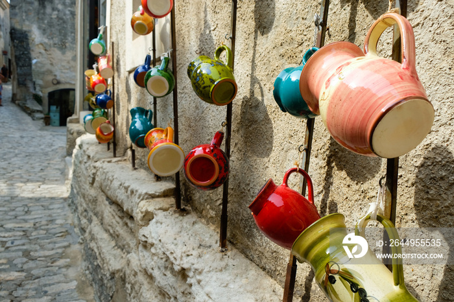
(1) How broad is the green and yellow ceramic jug seen at (213, 78)?
(1) 11.6 centimetres
(2) 6.0 centimetres
Solution: 1
(2) Is the width of the hanging ceramic jug seen at (370, 93) above 9 centimetres?
(1) Yes
(2) No
Solution: 1
(3) which is deeper the blue ceramic mug seen at (292, 90) or the green and yellow ceramic jug seen at (213, 78)
(1) the blue ceramic mug
(2) the green and yellow ceramic jug
Solution: 2
(4) What's the actual width across the red mug with handle seen at (284, 210)?
(1) 22.3 centimetres
(2) 14.0 centimetres
(3) 8.8 centimetres
(4) 35.5 centimetres
Solution: 2
(5) What's the overall length of the orange ceramic mug seen at (163, 152)?
(1) 30.0 centimetres
(2) 13.9 centimetres
(3) 6.5 centimetres
(4) 64.5 centimetres
Solution: 2
